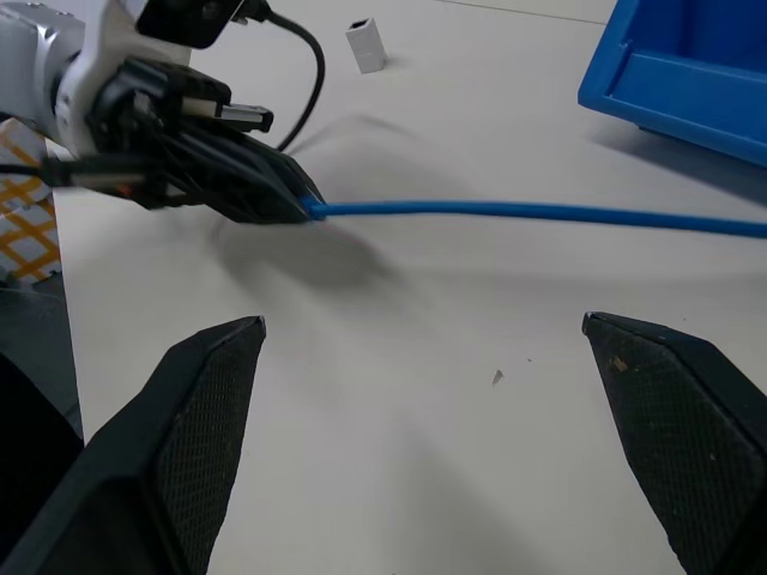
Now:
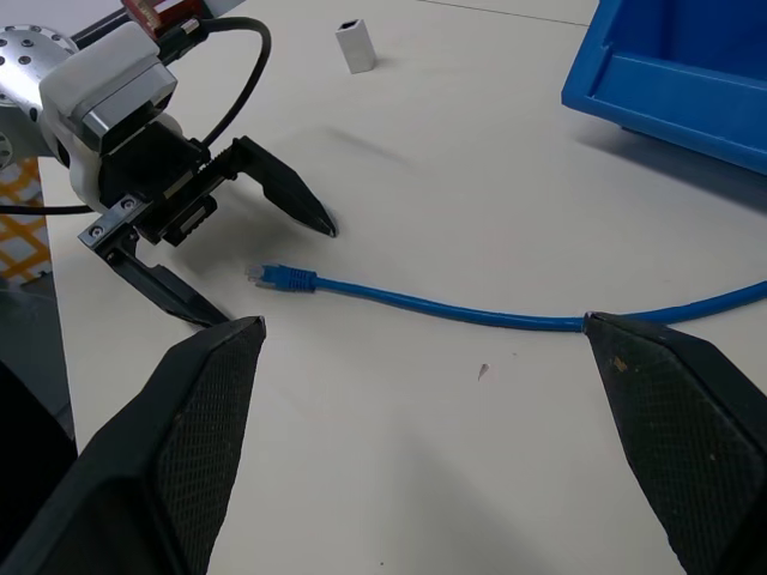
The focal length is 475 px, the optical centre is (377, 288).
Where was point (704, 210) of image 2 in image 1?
[724, 212]
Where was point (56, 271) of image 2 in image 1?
[66, 271]
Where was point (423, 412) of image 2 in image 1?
[433, 416]
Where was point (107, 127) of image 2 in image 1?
moved
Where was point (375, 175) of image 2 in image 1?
[386, 174]
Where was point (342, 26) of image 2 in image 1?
[352, 26]
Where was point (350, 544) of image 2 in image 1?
[357, 550]
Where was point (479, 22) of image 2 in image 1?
[493, 21]
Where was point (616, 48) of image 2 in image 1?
[635, 46]
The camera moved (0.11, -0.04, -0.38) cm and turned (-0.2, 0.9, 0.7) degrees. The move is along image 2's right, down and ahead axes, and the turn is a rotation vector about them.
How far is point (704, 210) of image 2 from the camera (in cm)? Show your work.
Same point in image 1: (724, 212)
Lens distortion: small
Without the rotation = (724, 212) rotated by (0.2, -0.9, -0.7) degrees = (712, 207)
Shift in x = 712 - 704 = 8 px, too small to triangulate
Estimated depth ≈ 20.0 cm
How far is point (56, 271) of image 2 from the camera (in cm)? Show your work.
Same point in image 1: (66, 271)
Lens distortion: small
Without the rotation = (66, 271) rotated by (0.2, -0.9, -0.7) degrees = (55, 273)
Shift in y = 273 - 271 = 2 px, too small to triangulate
Estimated depth ≈ 35.1 cm
